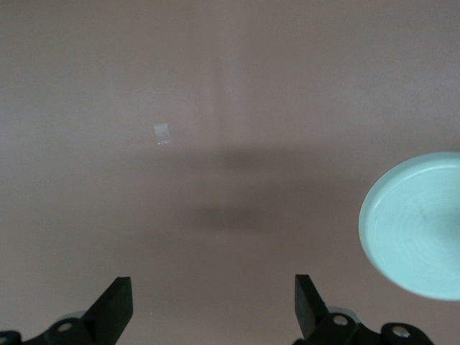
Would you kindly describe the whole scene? A mostly bare, greyish-brown surface with soft reflections and shadows fills the view. A pale turquoise, round, plate-like item is partly visible at the right edge, and a small whitish patch lies left of centre. Two black gripper fingers reach in from the bottom.
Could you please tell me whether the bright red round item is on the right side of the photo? It's on the right, but pale turquoise.
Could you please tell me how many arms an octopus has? Eight arms
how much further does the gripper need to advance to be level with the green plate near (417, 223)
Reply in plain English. 5.9 in along the approach axis.
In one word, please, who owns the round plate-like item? Unknown
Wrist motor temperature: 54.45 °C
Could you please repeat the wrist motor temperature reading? 54.45 °C
